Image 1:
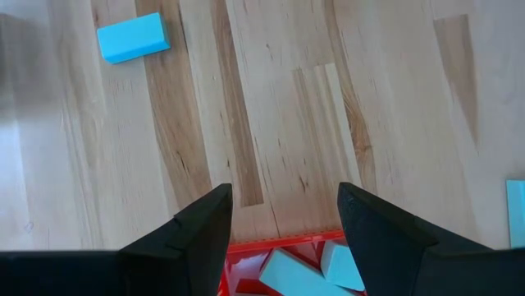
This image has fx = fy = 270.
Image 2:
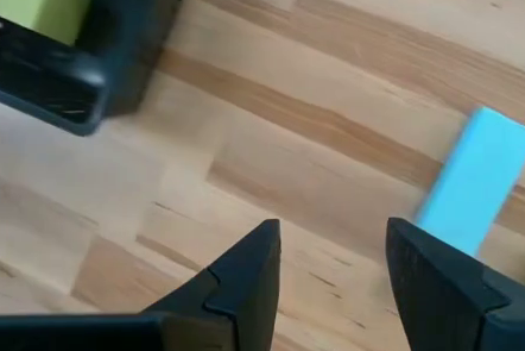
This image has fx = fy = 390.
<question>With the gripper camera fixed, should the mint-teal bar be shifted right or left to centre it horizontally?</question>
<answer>Left.</answer>
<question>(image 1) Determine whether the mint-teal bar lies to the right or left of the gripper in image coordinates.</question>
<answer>Left.</answer>
